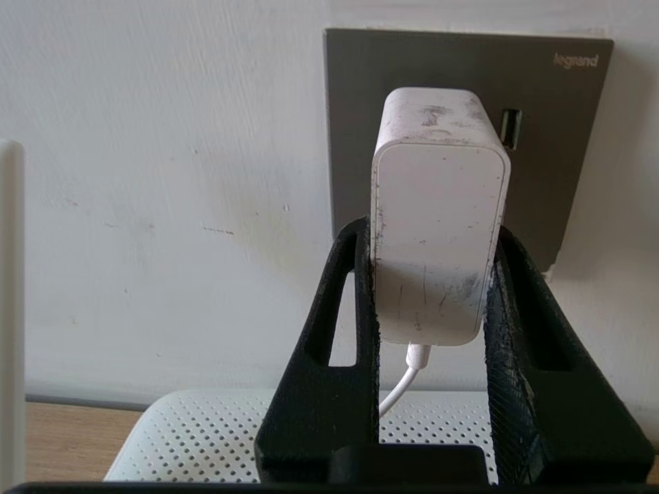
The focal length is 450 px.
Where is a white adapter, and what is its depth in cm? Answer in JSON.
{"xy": [439, 167], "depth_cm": 10.2}
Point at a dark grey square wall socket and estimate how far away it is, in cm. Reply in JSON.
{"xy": [534, 76], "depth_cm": 14.5}
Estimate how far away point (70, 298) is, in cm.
22.9
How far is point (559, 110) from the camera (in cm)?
15.0
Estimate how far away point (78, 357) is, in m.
0.249
